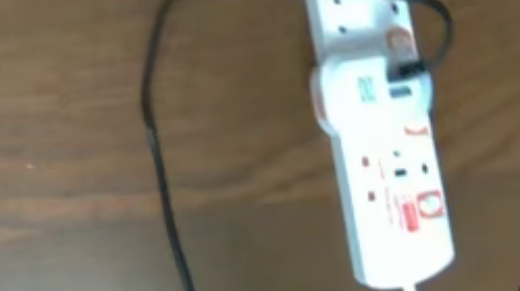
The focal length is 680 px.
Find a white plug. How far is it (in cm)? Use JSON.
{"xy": [371, 104], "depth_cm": 40.9}
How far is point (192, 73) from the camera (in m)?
0.462
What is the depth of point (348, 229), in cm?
45.7
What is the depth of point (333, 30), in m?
0.446
